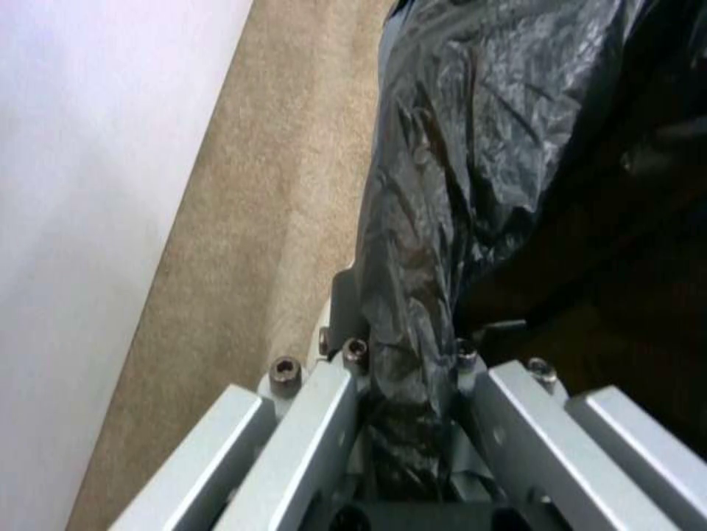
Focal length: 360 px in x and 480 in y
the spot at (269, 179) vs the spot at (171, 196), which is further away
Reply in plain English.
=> I think the spot at (269, 179).
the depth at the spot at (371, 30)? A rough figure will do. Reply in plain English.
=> 79 centimetres.
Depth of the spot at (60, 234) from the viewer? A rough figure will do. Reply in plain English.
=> It's 25 centimetres away.
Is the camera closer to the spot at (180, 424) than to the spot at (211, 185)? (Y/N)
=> Y.
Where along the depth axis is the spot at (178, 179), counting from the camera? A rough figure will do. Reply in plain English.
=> About 46 centimetres.
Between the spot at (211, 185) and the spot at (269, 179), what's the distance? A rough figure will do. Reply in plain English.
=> Best guess: 8 centimetres.
